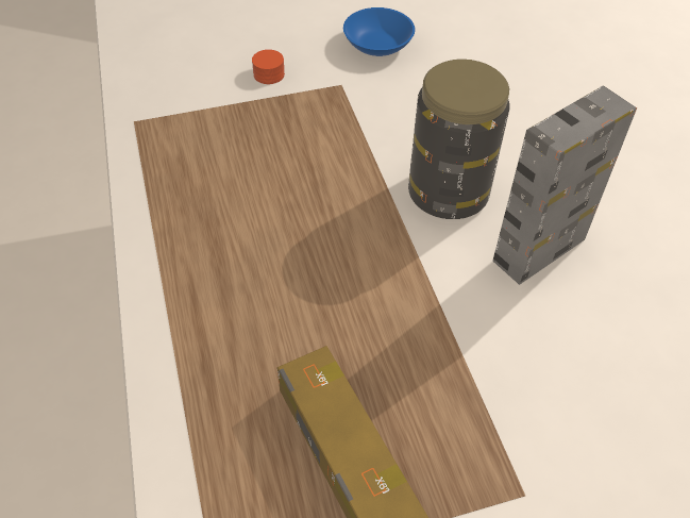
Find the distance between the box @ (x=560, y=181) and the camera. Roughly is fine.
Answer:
24 in
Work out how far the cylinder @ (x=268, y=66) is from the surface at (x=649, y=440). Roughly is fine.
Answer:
22 in
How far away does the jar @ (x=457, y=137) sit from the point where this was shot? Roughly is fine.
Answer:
27 in
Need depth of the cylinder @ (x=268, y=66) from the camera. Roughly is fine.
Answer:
35 in
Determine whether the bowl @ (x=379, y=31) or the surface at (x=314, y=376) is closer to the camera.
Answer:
the surface at (x=314, y=376)
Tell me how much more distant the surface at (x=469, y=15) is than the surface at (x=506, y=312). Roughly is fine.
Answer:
11 in
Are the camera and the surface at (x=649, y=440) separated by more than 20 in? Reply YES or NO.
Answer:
YES
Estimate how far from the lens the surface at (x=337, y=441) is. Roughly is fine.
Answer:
23 in
